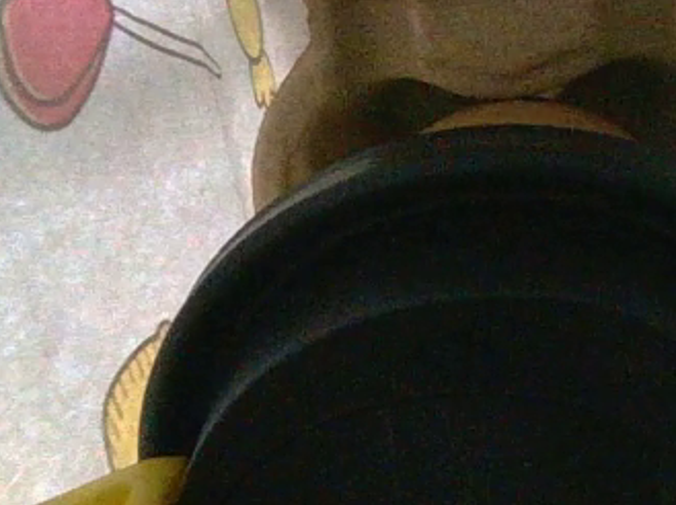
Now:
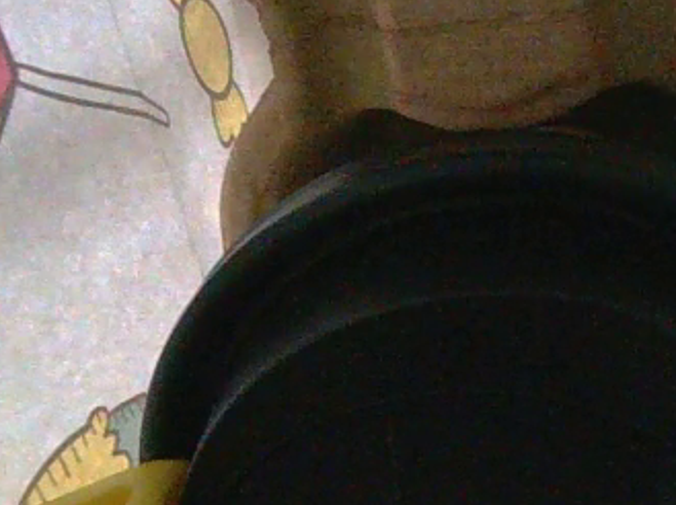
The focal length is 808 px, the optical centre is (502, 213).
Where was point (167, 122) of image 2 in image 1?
[219, 74]
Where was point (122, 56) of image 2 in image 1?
[186, 11]
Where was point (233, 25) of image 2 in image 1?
out of view
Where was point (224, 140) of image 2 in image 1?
[259, 101]
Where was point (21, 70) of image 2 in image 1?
[116, 13]
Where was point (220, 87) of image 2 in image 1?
[255, 53]
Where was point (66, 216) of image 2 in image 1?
[144, 146]
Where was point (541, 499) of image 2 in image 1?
moved
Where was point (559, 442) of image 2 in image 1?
moved
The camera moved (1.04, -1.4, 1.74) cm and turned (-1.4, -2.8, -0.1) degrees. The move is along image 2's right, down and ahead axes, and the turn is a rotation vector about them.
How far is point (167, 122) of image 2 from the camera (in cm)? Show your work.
Match in image 1: (219, 74)
Lens distortion: small
Without the rotation = (219, 74) rotated by (1.4, 2.8, 0.1) degrees = (262, 55)
Disparity in x = 262 - 167 = 95 px
Pixels from centre = 262 - 502 = -240 px
Depth = (focal length * move right - pixels from centre * move ahead) / disparity = (808 * 1.04 - (-240) * 1.74) / 95 = (840.32 - (-417.6)) / 95 = 1257.92 / 95 = 13.2 cm
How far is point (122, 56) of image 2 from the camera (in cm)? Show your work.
Match in image 1: (186, 11)
Lens distortion: small
Without the rotation = (186, 11) rotated by (1.4, 2.8, 0.1) degrees = (229, -7)
Disparity in x = 229 - 122 = 107 px
Pixels from centre = 229 - 502 = -273 px
Depth = (focal length * move right - pixels from centre * move ahead) / disparity = (808 * 1.04 - (-273) * 1.74) / 107 = (840.32 - (-475.02)) / 107 = 1315.34 / 107 = 12.3 cm
